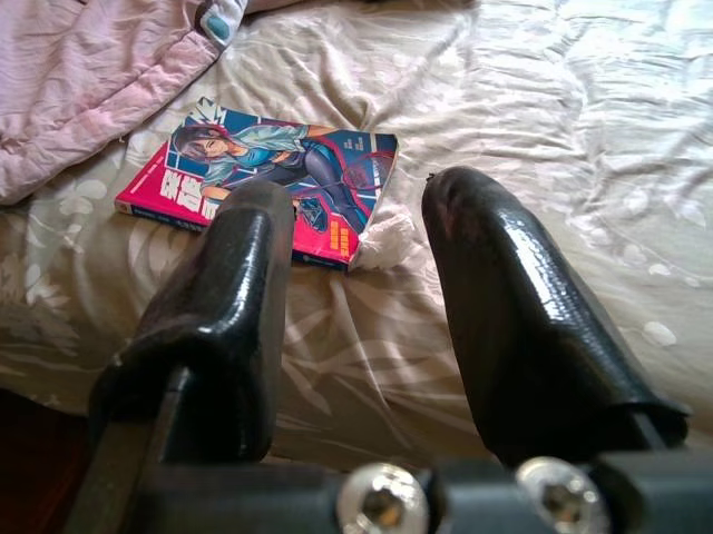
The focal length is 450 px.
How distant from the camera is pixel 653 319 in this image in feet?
1.107

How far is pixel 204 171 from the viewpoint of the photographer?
0.400m

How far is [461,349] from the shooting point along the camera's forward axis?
0.270 ft

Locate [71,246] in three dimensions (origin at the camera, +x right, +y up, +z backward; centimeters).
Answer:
(-23.6, 1.3, -37.3)

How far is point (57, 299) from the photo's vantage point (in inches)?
14.42

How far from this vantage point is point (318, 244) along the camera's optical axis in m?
0.351

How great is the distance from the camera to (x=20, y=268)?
0.372 metres

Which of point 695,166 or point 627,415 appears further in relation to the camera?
point 695,166

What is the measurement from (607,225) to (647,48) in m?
0.362

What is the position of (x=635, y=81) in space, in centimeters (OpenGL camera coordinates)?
(34.3, 22.1, -54.6)

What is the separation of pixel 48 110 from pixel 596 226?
0.518 m

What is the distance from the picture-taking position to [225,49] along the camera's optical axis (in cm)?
54.2

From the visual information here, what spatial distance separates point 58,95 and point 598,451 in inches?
20.87

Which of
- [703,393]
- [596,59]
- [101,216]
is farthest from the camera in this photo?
[596,59]

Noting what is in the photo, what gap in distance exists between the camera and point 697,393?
30.9 centimetres

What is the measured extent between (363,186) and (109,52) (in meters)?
0.328

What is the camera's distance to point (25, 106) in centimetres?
42.7

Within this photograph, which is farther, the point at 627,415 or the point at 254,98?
the point at 254,98

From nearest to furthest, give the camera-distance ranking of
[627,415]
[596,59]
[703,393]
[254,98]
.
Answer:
[627,415]
[703,393]
[254,98]
[596,59]

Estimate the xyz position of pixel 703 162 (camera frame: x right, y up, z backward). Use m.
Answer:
(0.352, 0.100, -0.451)

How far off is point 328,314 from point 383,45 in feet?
1.305

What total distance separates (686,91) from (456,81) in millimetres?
278

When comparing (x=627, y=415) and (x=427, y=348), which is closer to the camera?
(x=627, y=415)
